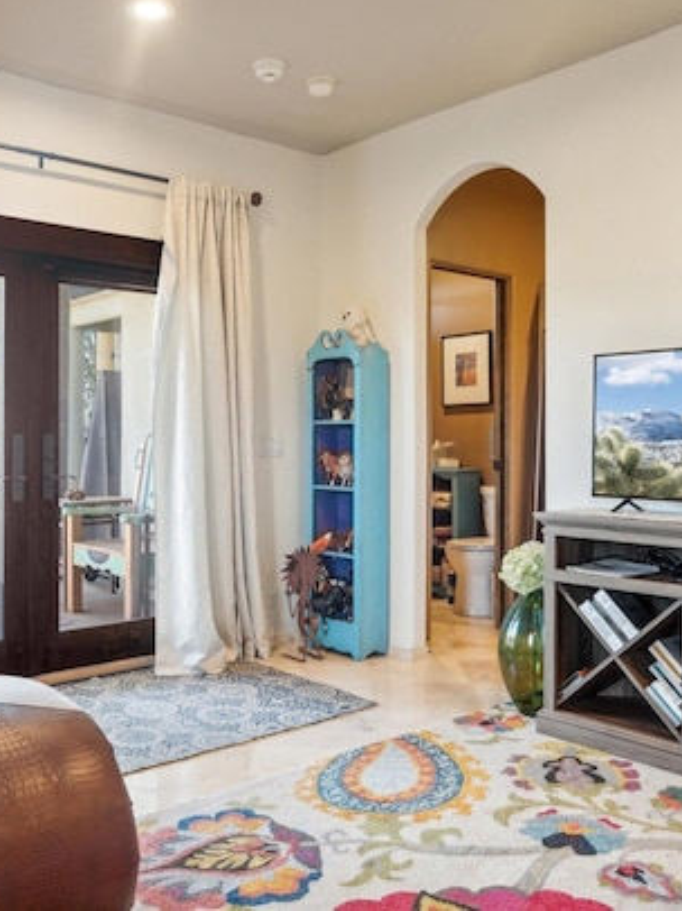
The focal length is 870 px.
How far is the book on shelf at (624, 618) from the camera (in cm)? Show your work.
Edge pixels: (598, 590), (638, 635)
Physical size ≈ 20.8 cm
Size in pixels = √((638 - 598)² + (635 - 590)²) = 60 px
Distance from the camera = focal length · physical size / size in pixels = 870 · 20.8 / 60 = 301.6 cm
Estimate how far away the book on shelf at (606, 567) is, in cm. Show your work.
Edge pixels: (568, 564), (656, 574)
Physical size ≈ 30.9 cm
Size in pixels = √((656 - 568)² + (574 - 564)²) = 89 px
Distance from the camera = focal length · physical size / size in pixels = 870 · 30.9 / 89 = 302.1 cm
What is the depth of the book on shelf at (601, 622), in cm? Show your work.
Edge pixels: (581, 603), (618, 650)
Physical size ≈ 20.9 cm
Size in pixels = √((618 - 581)² + (650 - 603)²) = 60 px
Distance from the camera = focal length · physical size / size in pixels = 870 · 20.9 / 60 = 303.1 cm
